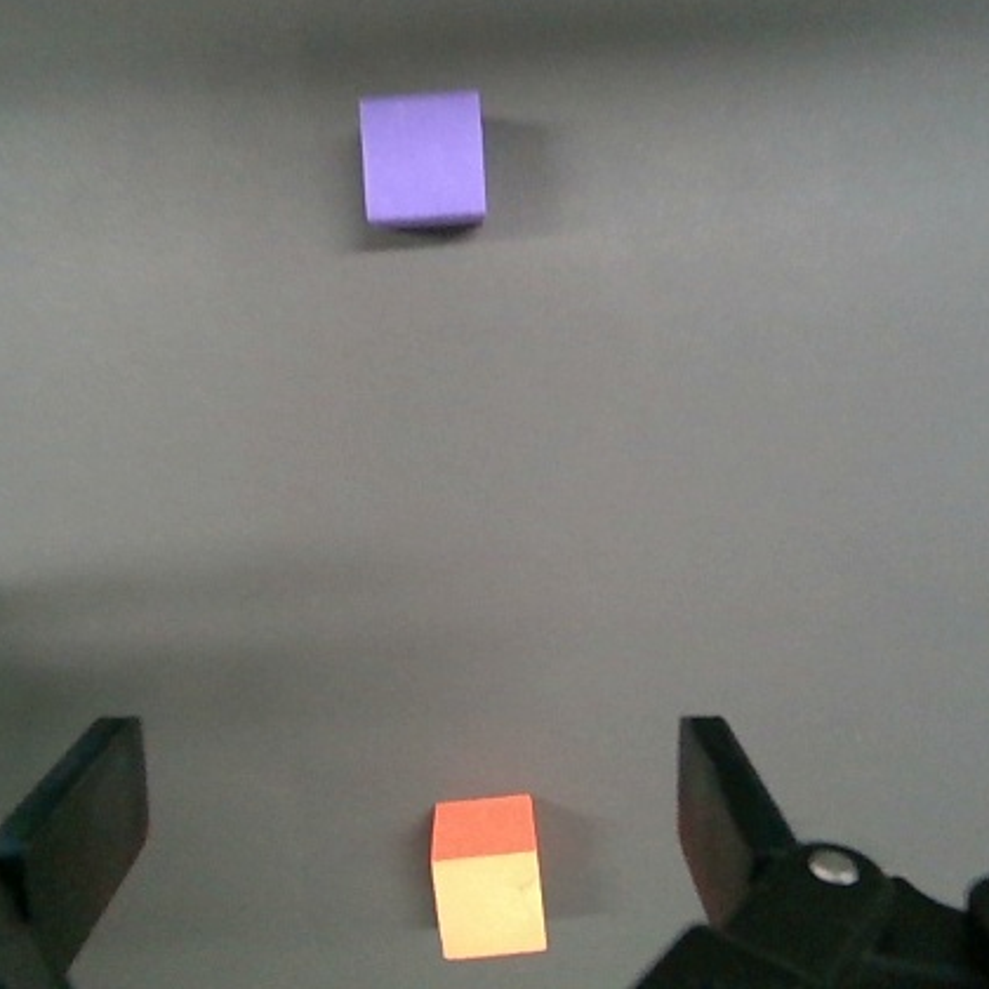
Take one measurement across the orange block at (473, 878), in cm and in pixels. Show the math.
Real size: about 6.2 cm
Edges: (431, 883), (539, 872)
Apparent size = sqrt((539 - 431)^2 + (883 - 872)^2) = 109 px
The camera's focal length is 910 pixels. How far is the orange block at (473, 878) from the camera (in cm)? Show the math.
Distance from the camera = focal length * real size / apparent size = 910 * 6.2 / 109 = 51.8 cm
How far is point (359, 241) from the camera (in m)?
0.527
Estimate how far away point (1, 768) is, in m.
0.572
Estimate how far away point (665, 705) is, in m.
0.559
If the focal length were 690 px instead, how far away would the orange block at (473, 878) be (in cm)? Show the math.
Distance from the camera = focal length * real size / apparent size = 690 * 6.2 / 109 = 39.2 cm
